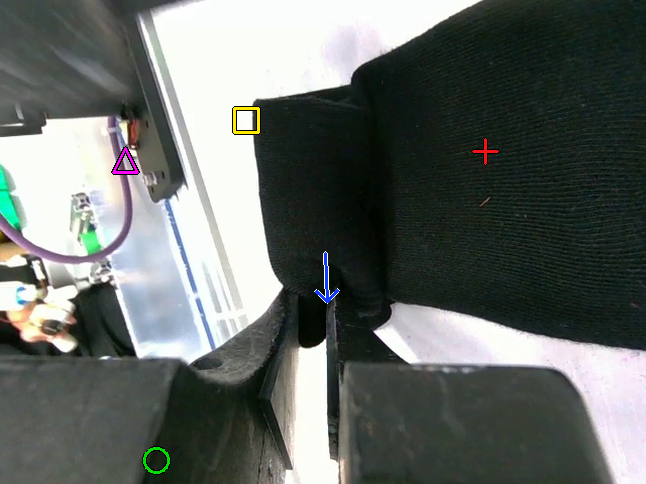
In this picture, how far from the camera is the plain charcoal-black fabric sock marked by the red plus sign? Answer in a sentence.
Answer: The depth at the plain charcoal-black fabric sock marked by the red plus sign is 9.9 centimeters.
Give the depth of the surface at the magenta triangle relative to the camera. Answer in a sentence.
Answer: Measured from the camera, the surface at the magenta triangle is 41.6 centimeters away.
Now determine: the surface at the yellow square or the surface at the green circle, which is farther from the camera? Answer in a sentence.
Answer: Between the surface at the yellow square and the surface at the green circle, the greater distance from the camera belongs to the surface at the yellow square.
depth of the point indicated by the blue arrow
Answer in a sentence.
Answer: The camera's distance to the point indicated by the blue arrow comes out to 12.3 centimeters.
